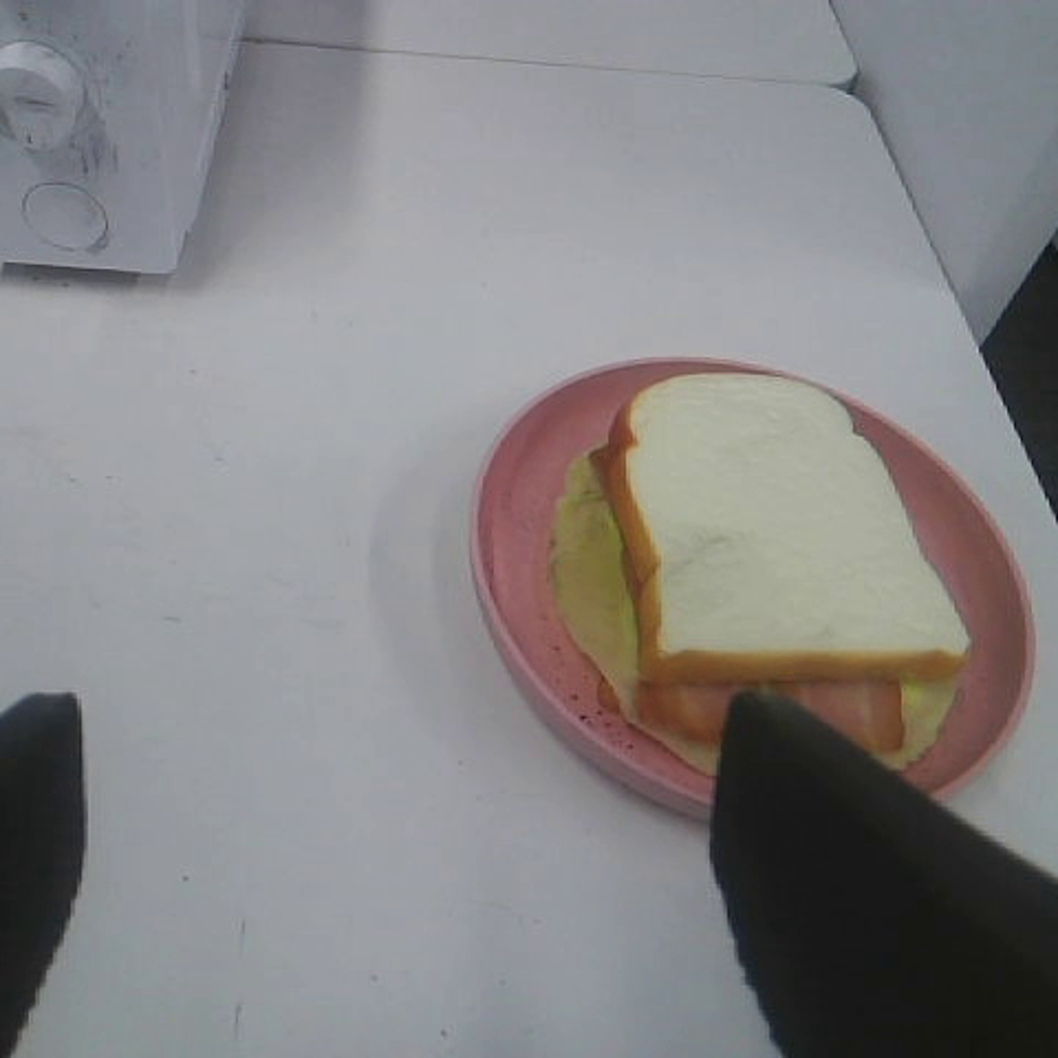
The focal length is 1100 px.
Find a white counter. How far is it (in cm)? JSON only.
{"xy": [252, 466], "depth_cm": 46.8}
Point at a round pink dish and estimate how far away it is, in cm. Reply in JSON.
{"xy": [503, 565], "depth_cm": 42.7}
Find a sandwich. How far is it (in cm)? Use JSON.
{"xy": [779, 552], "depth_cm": 39.1}
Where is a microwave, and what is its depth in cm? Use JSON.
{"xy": [54, 111], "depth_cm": 43.3}
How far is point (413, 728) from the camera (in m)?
0.40
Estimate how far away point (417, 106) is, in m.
0.66
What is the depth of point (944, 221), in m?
0.59
